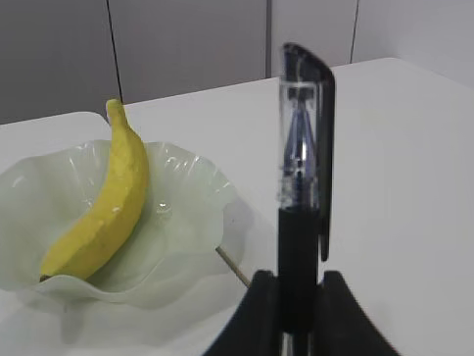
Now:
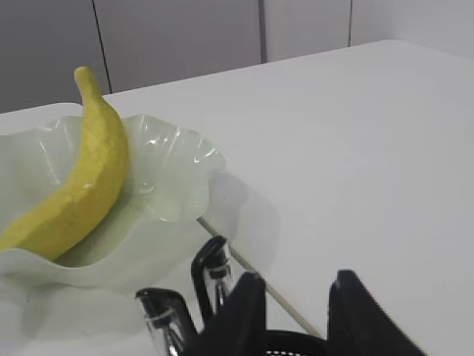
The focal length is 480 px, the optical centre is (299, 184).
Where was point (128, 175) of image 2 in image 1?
[149, 195]
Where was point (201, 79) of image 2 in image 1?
[211, 92]
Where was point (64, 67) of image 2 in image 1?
[75, 61]
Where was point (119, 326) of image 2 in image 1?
[145, 339]
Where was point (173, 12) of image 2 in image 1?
[183, 13]
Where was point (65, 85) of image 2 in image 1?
[75, 79]
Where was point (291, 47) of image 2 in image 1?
hidden
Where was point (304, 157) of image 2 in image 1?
hidden
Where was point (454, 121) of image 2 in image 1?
[444, 151]
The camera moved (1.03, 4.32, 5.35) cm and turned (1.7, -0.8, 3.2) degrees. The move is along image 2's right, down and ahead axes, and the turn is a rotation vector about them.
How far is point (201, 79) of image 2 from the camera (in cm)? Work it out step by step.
Same point in image 1: (211, 92)
Lens distortion: small
Without the rotation = (211, 92) rotated by (-1.7, 0.8, -3.2) degrees = (214, 112)
Disparity in y = 112 - 79 = 33 px
Pixels from centre = 112 - 184 = -72 px
Depth = (focal length · move down - pixels from centre · move ahead) / disparity = (480 · 4.32 - (-72) · 5.35) / 33 = (2073.6 - (-385.2)) / 33 = 2458.8 / 33 = 74.5 cm
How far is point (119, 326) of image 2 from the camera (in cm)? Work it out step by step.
Same point in image 1: (145, 339)
Lens distortion: small
Without the rotation = (145, 339) rotated by (-1.7, 0.8, -3.2) degrees = (160, 362)
Disparity in x = 160 - 119 = 41 px
Pixels from centre = 160 - 299 = -139 px
Depth = (focal length · move right - pixels from centre · move ahead) / disparity = (480 · 1.03 - (-139) · 5.35) / 41 = (494.4 - (-743.65)) / 41 = 1238.05 / 41 = 30.2 cm
